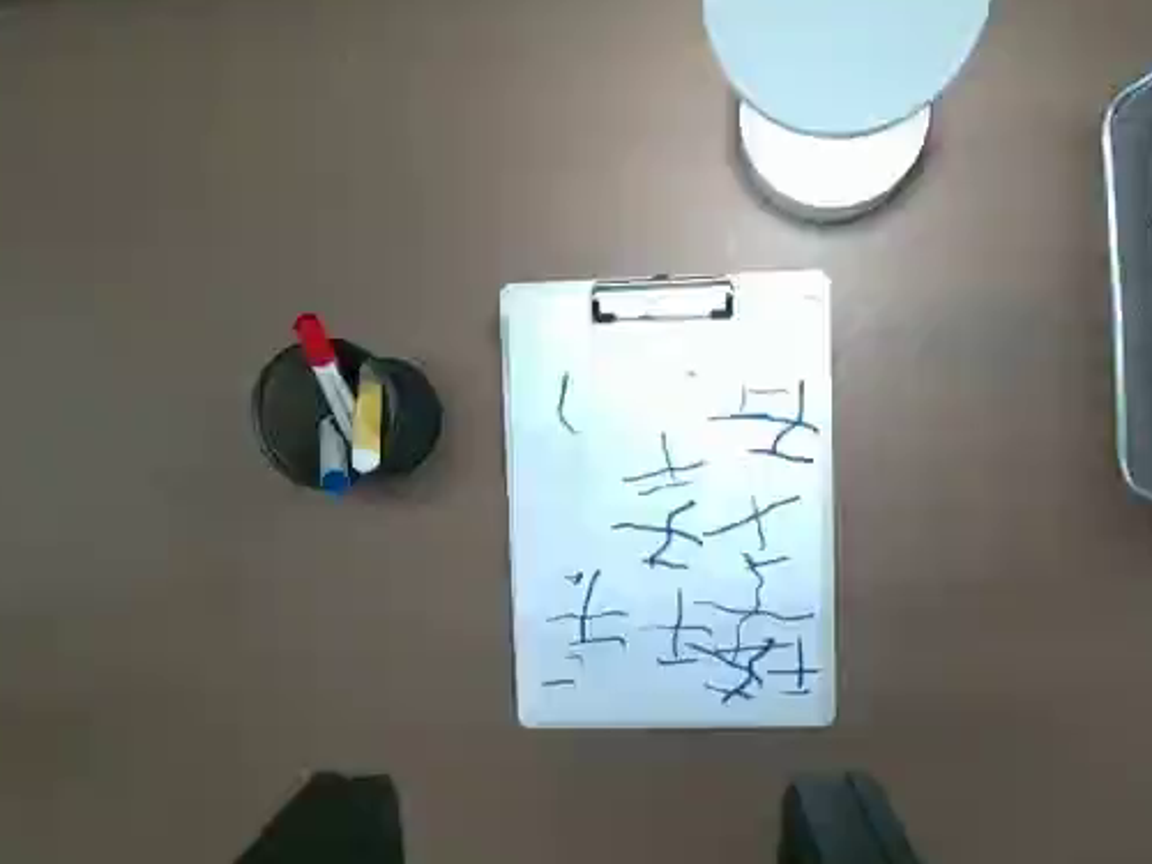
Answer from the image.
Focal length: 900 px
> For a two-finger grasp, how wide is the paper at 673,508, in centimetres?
About 22.0 cm
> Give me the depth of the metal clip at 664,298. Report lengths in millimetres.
About 596 mm
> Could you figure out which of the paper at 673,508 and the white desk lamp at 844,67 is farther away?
The paper
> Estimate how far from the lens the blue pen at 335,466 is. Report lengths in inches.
About 19.9 in
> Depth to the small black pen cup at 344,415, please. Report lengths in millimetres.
About 533 mm
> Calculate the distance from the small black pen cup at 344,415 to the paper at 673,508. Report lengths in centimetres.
About 22.0 cm
